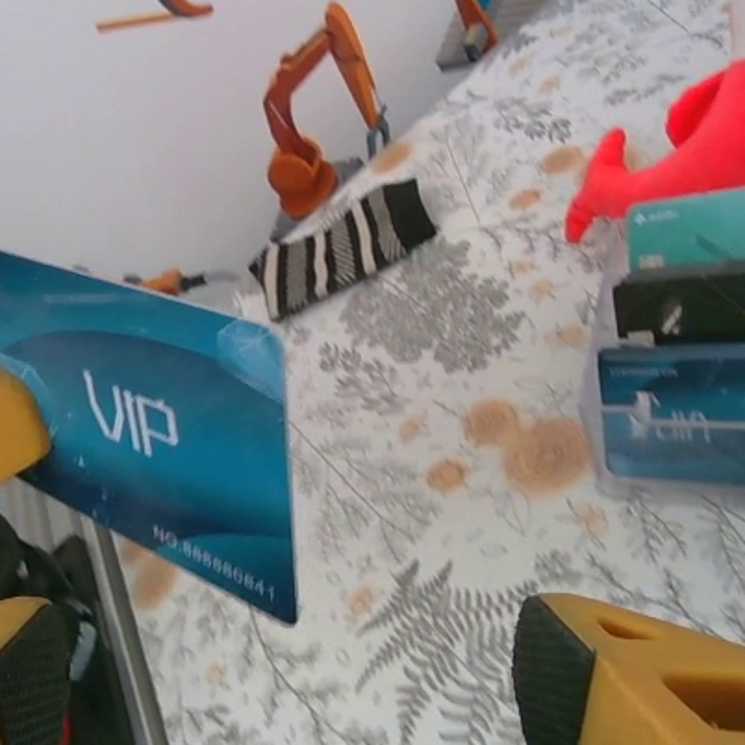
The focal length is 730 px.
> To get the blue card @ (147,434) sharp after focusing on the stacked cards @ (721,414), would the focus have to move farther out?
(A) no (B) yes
A
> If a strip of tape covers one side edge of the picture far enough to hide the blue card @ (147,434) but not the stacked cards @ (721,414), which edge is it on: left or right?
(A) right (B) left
B
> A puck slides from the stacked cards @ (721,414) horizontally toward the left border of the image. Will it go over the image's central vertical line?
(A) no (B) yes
B
